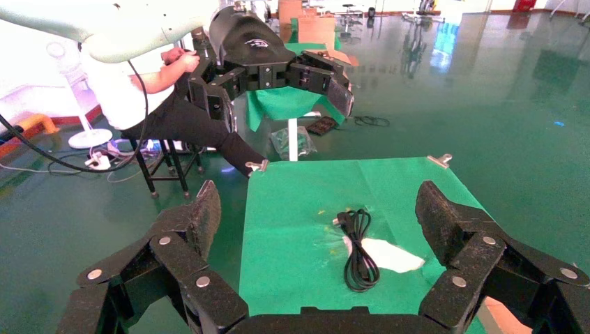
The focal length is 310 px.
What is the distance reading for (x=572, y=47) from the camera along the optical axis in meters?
4.503

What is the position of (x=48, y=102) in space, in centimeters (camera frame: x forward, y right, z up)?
(252.9, -205.5, 54.1)

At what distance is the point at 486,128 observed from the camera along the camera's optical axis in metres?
2.606

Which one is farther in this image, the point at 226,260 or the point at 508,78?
the point at 508,78

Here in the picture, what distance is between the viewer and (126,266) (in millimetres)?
88

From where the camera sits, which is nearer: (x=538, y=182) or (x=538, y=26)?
(x=538, y=182)

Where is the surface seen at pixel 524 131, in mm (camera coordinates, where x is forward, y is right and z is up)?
(2556, 1951, 304)

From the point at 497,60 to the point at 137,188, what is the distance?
15.041 feet

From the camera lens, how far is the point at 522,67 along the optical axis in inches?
151.70

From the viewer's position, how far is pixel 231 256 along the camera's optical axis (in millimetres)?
1573

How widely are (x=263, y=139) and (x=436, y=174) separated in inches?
74.73

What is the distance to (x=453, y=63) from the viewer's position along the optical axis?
395.2cm

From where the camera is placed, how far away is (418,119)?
2.748 meters

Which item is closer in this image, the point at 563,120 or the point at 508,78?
the point at 563,120

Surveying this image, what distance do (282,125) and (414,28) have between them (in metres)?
4.012

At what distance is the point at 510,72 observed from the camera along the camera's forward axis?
3.680 meters

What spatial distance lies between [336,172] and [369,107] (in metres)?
2.233
